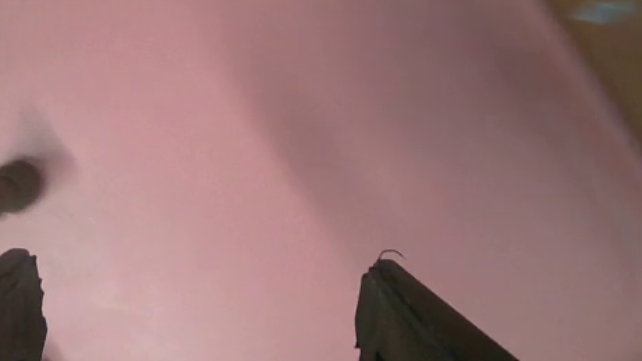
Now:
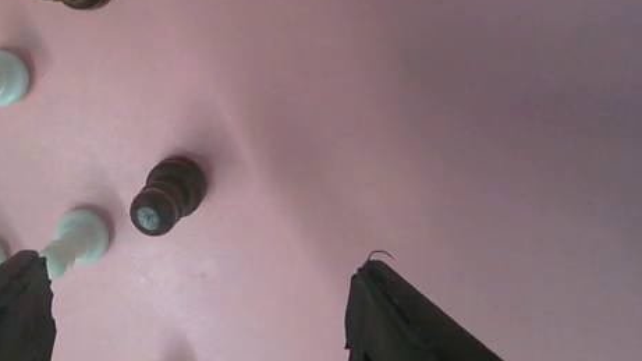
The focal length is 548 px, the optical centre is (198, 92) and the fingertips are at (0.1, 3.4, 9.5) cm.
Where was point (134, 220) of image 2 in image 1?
out of view
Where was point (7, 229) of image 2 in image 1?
out of view
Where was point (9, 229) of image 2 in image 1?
out of view
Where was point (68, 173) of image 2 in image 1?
out of view
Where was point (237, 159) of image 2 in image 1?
[68, 156]
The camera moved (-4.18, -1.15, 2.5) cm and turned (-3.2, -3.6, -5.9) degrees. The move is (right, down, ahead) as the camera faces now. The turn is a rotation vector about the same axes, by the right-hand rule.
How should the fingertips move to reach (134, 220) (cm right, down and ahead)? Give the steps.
In image 1: out of view, so can't triangulate
Depth ~ 12.6 cm
Right of the camera = (x - centre x) * depth / focal length = (134 - 198) * 12.6 / 548 = -1.5 cm
Down from the camera = (y - centre y) * depth / focal length = (220 - 92) * 12.6 / 548 = 2.9 cm
From the fingertips = (right, down, depth) - fingertips = (-1.5, 2.9, 12.6) - (0.1, 3.4, 9.5) = (-1.6, -0.5, 3.1) cm
Between the fingers? no
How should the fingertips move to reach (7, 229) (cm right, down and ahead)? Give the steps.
In image 1: out of view, so can't triangulate
Depth ~ 16.4 cm
Right of the camera = (x - centre x) * depth / focal length = (7 - 198) * 16.4 / 548 = -5.7 cm
Down from the camera = (y - centre y) * depth / focal length = (229 - 92) * 16.4 / 548 = 4.1 cm
From the fingertips = (right, down, depth) - fingertips = (-5.7, 4.1, 16.4) - (0.1, 3.4, 9.5) = (-5.8, 0.7, 6.9) cm
Between the fingers? no
